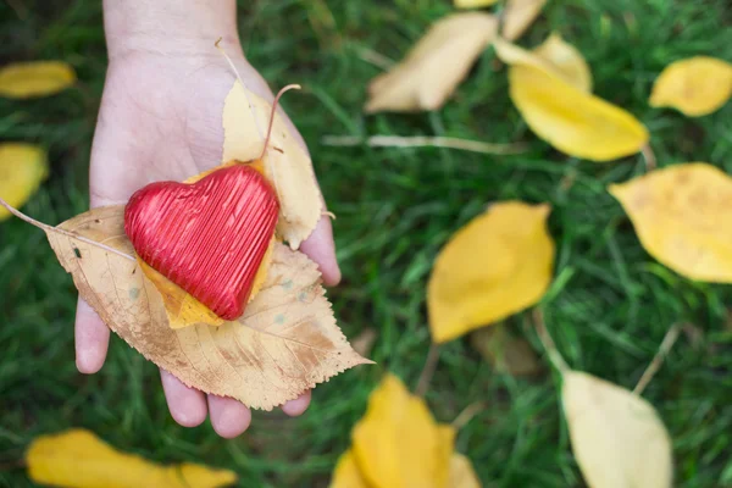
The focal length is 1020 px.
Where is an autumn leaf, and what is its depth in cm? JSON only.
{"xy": [205, 353], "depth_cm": 33.6}
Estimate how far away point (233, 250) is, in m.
0.329
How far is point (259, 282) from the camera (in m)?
0.337
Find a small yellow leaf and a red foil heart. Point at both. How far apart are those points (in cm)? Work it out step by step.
Small yellow leaf: at (569, 111), depth ≈ 41.8 cm
Red foil heart: at (206, 233), depth ≈ 32.9 cm
Difference across the image ≈ 14.4 cm
Depth difference = 41.8 - 32.9 = 8.9 cm
Distance = sqrt(difference across the image^2 + depth difference^2) = sqrt(14.4^2 + 8.9^2) = 16.9 cm
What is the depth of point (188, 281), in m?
0.329
